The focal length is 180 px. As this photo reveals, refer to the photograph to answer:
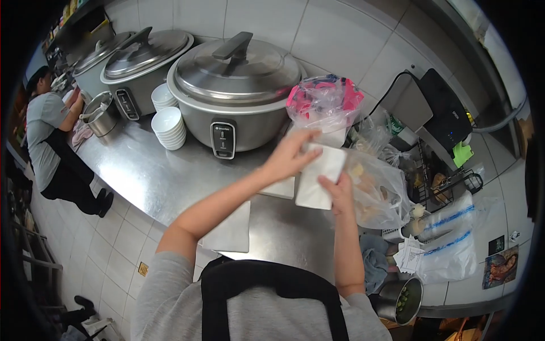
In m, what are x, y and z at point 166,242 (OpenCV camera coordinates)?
(-0.189, 0.116, 0.253)

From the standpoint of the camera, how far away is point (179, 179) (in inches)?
20.59

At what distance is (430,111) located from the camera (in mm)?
279

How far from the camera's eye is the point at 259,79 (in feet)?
1.347

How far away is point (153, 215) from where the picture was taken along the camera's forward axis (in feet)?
1.466

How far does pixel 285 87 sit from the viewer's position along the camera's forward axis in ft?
1.362

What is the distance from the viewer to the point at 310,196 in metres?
0.368

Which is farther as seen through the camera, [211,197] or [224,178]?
[224,178]

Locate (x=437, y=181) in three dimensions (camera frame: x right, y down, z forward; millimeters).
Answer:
(645, 18, 455)

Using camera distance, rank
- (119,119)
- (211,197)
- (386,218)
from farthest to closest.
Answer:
(119,119), (386,218), (211,197)

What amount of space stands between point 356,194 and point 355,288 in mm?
287

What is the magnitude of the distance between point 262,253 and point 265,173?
28.9 cm

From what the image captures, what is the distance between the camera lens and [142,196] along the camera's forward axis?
454 millimetres

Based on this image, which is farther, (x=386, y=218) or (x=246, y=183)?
(x=386, y=218)

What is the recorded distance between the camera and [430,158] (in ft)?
1.703

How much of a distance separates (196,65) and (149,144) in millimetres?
374

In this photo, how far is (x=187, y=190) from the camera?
0.516 metres

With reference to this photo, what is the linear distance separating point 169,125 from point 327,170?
501 millimetres

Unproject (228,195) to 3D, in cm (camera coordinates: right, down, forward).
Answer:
(-7.9, 3.2, 30.5)

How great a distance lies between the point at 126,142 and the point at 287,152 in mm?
664

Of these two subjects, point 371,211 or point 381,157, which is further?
point 381,157

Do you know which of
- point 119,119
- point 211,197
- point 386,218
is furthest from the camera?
point 119,119

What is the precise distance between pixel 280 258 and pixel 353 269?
8.85 inches
